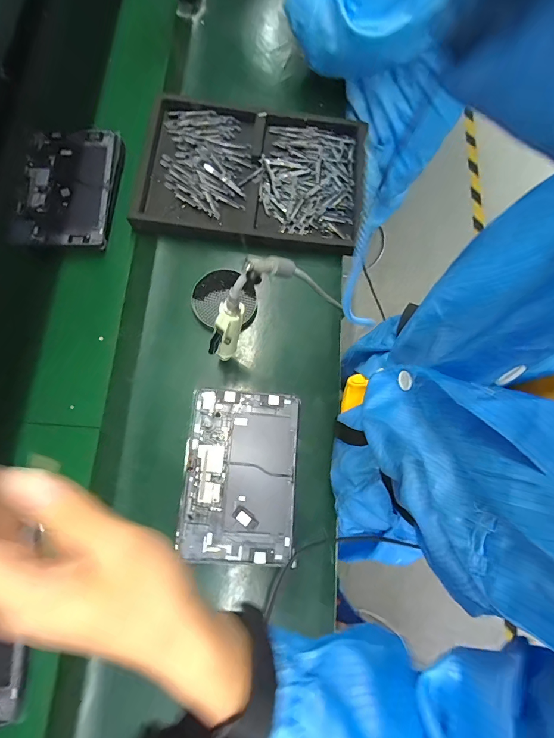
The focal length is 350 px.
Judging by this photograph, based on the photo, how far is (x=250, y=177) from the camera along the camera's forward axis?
0.69 m

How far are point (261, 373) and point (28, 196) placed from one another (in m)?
0.55

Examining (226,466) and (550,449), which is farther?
(226,466)

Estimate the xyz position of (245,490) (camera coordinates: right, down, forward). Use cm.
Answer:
(-4.9, 18.8, 54.1)

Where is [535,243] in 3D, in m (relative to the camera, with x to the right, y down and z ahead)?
(0.162, -0.079, 0.218)

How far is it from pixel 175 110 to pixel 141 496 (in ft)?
2.44

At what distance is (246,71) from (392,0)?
0.39 meters

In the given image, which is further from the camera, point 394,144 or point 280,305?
point 394,144

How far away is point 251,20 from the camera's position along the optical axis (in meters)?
0.81

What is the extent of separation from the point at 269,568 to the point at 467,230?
1.57 metres

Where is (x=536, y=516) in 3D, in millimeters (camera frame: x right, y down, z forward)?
(140, 80, 188)

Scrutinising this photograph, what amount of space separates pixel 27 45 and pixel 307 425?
1013mm

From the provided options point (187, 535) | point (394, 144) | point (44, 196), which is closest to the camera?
point (187, 535)

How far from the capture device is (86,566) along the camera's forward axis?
15.5cm

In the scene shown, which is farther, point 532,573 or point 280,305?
point 280,305

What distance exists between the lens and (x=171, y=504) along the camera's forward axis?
21.71 inches

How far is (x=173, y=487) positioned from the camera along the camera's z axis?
0.56 m

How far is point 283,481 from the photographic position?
54.8cm

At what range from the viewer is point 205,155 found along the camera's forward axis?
0.69 meters

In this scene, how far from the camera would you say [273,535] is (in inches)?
20.64

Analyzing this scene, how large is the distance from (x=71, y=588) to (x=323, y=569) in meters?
0.49

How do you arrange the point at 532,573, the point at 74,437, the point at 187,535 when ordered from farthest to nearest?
the point at 74,437, the point at 187,535, the point at 532,573

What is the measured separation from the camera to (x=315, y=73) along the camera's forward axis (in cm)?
73.5
